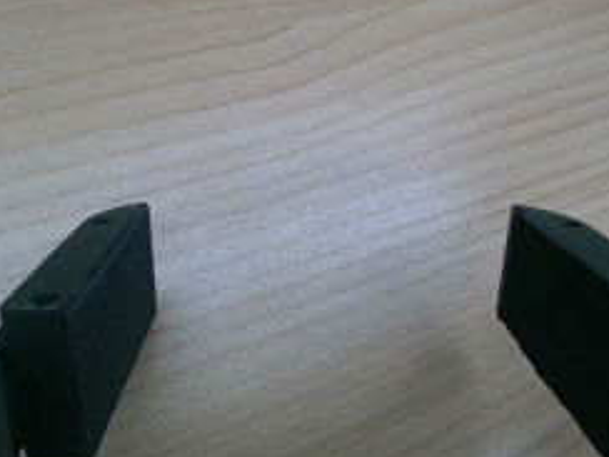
Give the depth of the spot at (81, 116) relative to the camera. Use m. Digits only. Answer: 0.12
Is the distance from the camera to the spot at (290, 408) greater than the distance to the spot at (258, 181)? Answer: no
Camera distance of the spot at (520, 166), in m? Digits only. Answer: 0.14
How far into the scene is the spot at (515, 250), counting from the camera, in m? Digits only. Answer: 0.09
Tell me the distance from the camera to the spot at (605, 363). Use m. Digits only. Answer: 0.07
From where this photo was taken, how far away is the spot at (403, 88), in m? Digits only. Answer: 0.14
How far from the spot at (605, 363) is the spot at (81, 116), in m? Digits only. Answer: 0.11
